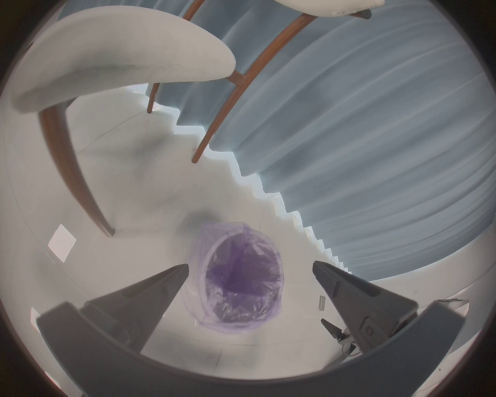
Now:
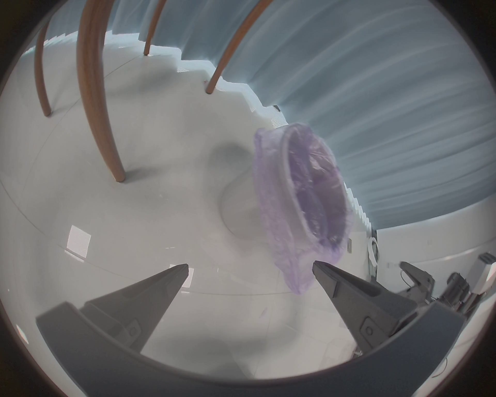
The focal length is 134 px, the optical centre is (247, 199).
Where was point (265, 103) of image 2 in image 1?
[244, 173]
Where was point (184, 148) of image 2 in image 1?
[162, 215]
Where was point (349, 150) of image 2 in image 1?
[325, 216]
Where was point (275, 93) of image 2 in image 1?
[253, 166]
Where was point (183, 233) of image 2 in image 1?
hidden
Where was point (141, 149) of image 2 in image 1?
[128, 211]
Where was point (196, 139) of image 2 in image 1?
[174, 207]
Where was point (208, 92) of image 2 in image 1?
[193, 161]
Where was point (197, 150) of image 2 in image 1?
[172, 217]
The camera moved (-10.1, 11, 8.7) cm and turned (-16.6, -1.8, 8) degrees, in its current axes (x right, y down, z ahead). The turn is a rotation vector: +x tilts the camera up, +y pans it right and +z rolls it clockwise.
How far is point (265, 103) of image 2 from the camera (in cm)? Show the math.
In image 1: (244, 173)
Lens distortion: too large to triangulate
Depth by eye ≈ 51.5 cm
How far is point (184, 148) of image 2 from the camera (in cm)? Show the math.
In image 1: (162, 215)
Lens distortion: too large to triangulate
Depth by eye ≈ 32.9 cm
